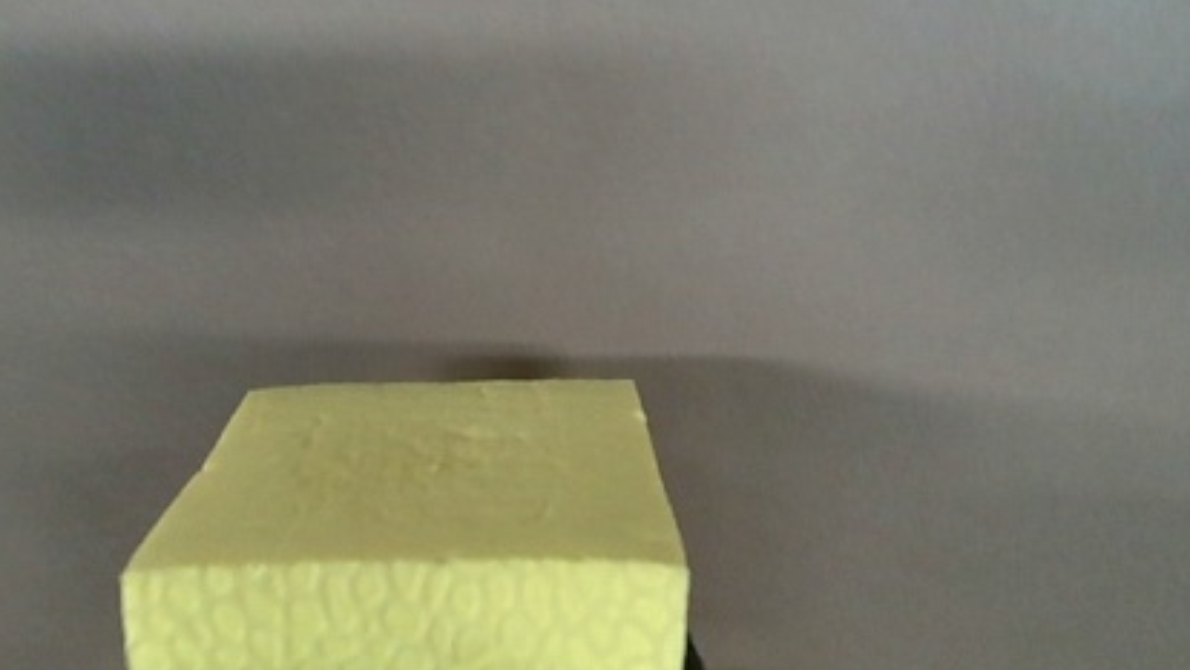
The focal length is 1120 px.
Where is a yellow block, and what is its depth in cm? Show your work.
Location: (403, 605)
Endpoints: (127, 634), (685, 634)
Span in pixels = 685 − 127 = 558 px
Physical span ≈ 5.6 cm
Depth = focal length × physical span ÷ span in pixels = 1120 × 5.6 ÷ 558 = 11.2 cm
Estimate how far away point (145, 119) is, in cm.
20.6
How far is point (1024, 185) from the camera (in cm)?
18.4
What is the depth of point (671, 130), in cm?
19.1
